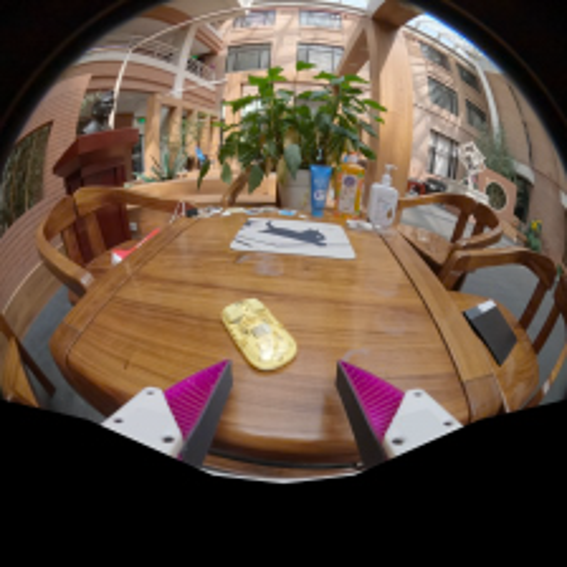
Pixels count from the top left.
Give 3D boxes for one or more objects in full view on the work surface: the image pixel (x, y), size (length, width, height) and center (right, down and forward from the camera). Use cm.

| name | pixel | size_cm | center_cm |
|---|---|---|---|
| yellow case | [259, 337] | [9.6, 5.3, 1.6] | [-3.0, 5.6, 24.6] |

